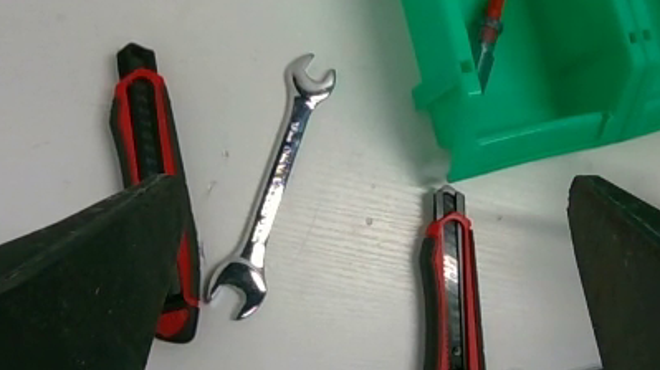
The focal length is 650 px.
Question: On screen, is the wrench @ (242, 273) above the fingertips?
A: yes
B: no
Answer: B

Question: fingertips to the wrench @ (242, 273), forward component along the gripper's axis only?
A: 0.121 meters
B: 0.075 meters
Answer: B

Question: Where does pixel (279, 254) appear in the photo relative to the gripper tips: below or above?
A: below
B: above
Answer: A

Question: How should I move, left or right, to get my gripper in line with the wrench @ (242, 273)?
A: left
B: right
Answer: A

